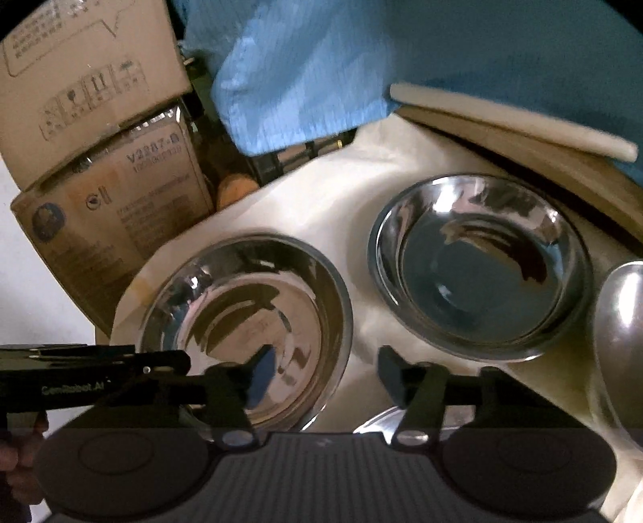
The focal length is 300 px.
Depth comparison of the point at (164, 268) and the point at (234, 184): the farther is the point at (234, 184).
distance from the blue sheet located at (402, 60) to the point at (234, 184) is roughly 19.4 cm
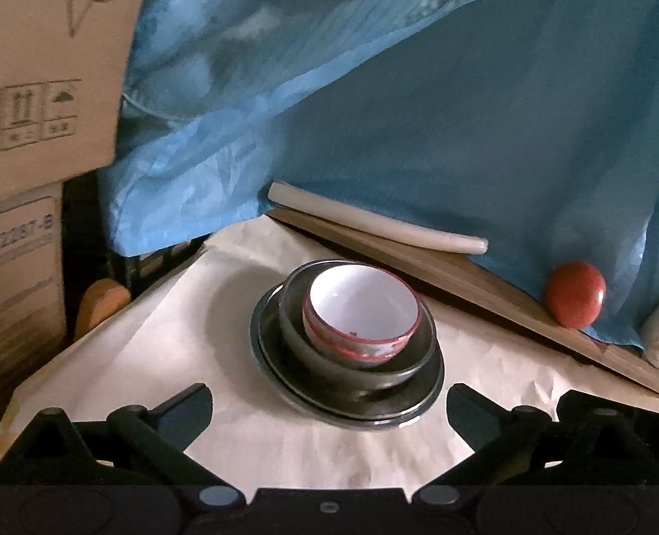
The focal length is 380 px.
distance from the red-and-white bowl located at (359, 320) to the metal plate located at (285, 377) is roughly 6.7 cm
